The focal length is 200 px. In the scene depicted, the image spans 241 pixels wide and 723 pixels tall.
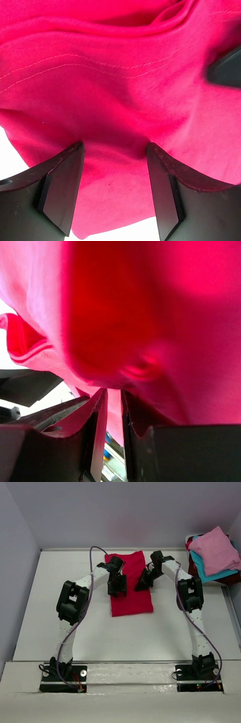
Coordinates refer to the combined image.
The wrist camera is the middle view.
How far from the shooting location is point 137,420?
8.1cm

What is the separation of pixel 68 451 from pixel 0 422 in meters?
0.186

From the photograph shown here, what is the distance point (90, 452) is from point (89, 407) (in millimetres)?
21

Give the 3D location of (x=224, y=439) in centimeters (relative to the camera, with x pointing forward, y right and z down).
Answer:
(3.1, 1.7, 1.2)

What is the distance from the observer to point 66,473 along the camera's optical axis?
6.0 cm

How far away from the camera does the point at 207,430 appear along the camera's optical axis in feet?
0.107

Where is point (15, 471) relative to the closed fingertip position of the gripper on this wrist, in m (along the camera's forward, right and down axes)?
(-0.112, -0.015, 0.000)

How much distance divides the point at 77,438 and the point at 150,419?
0.099ft

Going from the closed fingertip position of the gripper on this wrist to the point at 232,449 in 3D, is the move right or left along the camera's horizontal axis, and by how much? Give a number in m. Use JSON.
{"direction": "right", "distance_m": 0.022}

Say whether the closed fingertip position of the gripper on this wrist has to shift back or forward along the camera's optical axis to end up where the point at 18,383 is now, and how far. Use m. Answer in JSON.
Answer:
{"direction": "forward", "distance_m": 0.066}

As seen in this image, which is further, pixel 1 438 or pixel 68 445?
pixel 68 445

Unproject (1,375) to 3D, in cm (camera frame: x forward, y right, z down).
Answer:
(20.6, -12.4, 1.5)

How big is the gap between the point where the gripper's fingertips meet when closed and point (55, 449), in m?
0.101

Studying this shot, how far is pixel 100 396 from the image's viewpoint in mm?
123

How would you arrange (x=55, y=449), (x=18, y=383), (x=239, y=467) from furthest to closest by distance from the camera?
1. (x=18, y=383)
2. (x=55, y=449)
3. (x=239, y=467)

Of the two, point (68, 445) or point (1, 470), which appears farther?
point (68, 445)

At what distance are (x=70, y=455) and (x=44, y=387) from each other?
0.191 meters

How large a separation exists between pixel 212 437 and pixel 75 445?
50mm

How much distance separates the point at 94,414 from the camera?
9.8 centimetres

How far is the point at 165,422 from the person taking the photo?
0.079 m

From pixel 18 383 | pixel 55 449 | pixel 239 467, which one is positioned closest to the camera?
pixel 239 467

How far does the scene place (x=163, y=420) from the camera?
8.1 cm

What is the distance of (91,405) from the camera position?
4.07 inches

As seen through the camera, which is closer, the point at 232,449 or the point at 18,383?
the point at 232,449

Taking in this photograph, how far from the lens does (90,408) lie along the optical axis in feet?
0.325

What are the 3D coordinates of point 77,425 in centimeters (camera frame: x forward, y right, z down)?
(7.5, -1.6, 2.5)
